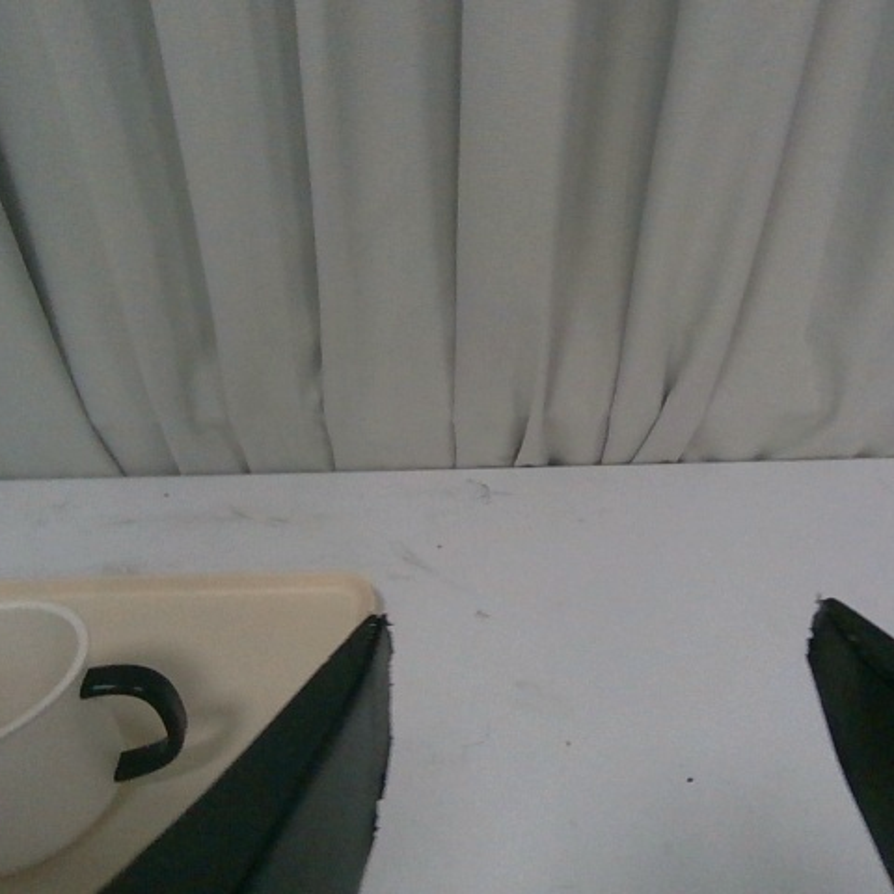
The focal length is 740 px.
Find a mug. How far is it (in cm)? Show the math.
Position in the image: (19, 762)
Edges: (48, 604), (48, 855)
Apparent size = 855 - 604 = 251 px
Actual size ~ 10.7 cm
Distance = focal length * actual size / apparent size = 740 * 10.7 / 251 = 31.5 cm
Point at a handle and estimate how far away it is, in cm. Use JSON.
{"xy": [136, 680], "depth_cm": 32.0}
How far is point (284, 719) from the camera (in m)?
0.078
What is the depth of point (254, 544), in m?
0.532
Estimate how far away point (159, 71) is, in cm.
43.2
